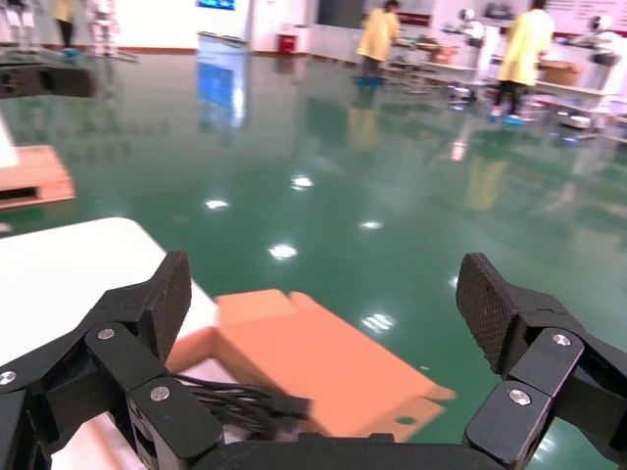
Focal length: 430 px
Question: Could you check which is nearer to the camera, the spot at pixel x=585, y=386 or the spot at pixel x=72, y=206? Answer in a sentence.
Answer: The spot at pixel x=585, y=386 and the spot at pixel x=72, y=206 differ in depth, and the closer of them is the spot at pixel x=585, y=386.

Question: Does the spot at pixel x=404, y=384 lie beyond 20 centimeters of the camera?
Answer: Yes.

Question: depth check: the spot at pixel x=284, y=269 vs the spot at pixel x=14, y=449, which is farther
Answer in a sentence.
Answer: Between the spot at pixel x=284, y=269 and the spot at pixel x=14, y=449, the greater distance from the camera belongs to the spot at pixel x=284, y=269.

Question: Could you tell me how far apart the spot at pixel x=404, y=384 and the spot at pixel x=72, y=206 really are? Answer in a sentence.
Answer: A string stretched from the spot at pixel x=404, y=384 to the spot at pixel x=72, y=206 would measure 222.8 centimeters.

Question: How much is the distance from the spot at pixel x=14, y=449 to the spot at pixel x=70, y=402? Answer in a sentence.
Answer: Between the spot at pixel x=14, y=449 and the spot at pixel x=70, y=402, the distance is 2.1 centimeters.

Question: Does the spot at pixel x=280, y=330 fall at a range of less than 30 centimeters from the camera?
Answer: No.

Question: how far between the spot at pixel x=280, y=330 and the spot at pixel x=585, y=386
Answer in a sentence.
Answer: The 3D distance between the spot at pixel x=280, y=330 and the spot at pixel x=585, y=386 comes to 49.9 centimeters.

